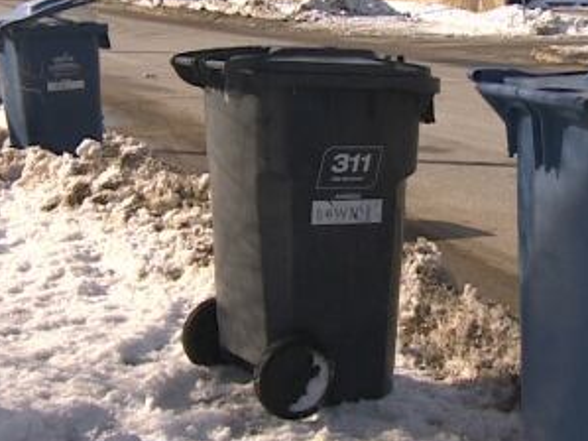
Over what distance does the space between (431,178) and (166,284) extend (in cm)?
415

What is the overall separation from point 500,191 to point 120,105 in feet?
22.1

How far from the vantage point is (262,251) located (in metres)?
3.85

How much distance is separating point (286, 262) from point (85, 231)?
290cm

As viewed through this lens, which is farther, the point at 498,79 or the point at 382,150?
the point at 382,150

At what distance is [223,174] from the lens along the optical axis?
4003mm

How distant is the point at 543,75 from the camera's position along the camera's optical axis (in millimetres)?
3193

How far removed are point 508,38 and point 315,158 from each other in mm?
25837

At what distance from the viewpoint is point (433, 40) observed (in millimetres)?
28587

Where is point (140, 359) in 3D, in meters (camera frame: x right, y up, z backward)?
(-0.59, -0.54, -4.48)

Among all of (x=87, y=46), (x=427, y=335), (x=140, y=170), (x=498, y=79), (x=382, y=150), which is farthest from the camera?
(x=87, y=46)

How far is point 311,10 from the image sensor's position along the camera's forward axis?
38.4 metres

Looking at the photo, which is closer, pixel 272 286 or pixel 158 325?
pixel 272 286

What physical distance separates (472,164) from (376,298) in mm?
6016

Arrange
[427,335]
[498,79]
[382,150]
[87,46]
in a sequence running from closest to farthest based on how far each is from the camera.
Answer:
[498,79]
[382,150]
[427,335]
[87,46]

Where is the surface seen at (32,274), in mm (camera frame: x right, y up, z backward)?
(-1262, -263, -5701)

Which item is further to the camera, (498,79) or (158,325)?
(158,325)

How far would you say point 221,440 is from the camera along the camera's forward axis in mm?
3727

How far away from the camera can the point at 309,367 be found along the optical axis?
383 cm

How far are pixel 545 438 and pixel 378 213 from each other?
1.07 m

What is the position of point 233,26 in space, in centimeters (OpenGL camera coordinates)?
(-185, 600, -3538)

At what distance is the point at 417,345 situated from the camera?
4.63m

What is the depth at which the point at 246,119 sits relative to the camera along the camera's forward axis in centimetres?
381
